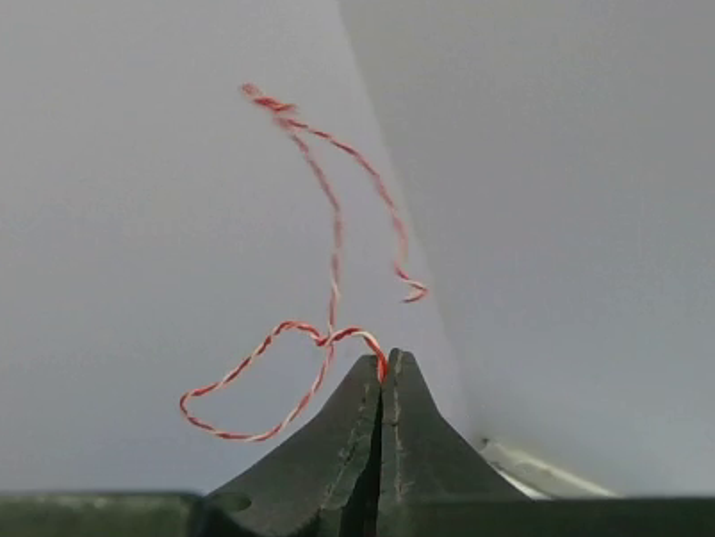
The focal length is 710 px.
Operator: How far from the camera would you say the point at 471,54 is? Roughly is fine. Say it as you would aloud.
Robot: Fifty-seven centimetres.
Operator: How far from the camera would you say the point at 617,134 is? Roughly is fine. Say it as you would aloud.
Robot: Forty-eight centimetres.
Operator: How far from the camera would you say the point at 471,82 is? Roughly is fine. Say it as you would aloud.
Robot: Fifty-eight centimetres.
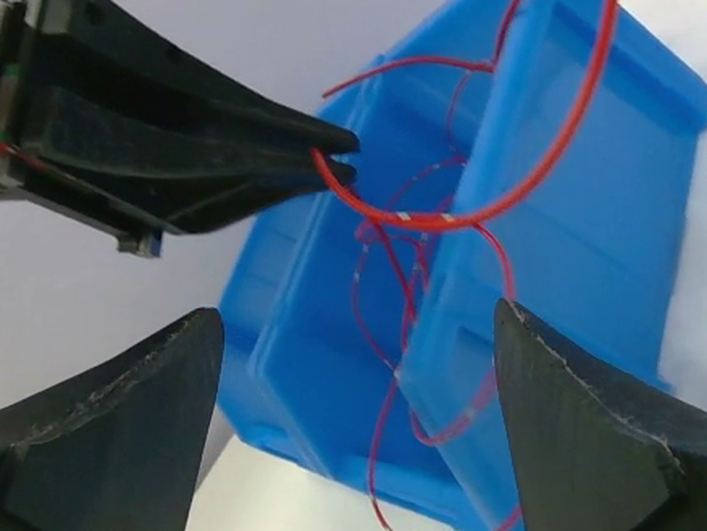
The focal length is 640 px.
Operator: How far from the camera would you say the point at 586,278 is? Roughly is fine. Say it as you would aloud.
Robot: Twenty-three centimetres.
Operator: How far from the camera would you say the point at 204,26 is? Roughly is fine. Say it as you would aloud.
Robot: Fifty-three centimetres.
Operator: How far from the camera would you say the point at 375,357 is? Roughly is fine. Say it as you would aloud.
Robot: Thirty-three centimetres.
